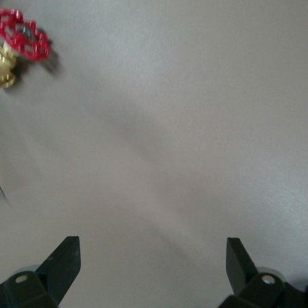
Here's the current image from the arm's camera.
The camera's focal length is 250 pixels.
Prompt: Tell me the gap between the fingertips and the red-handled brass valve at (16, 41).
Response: 21.8 cm

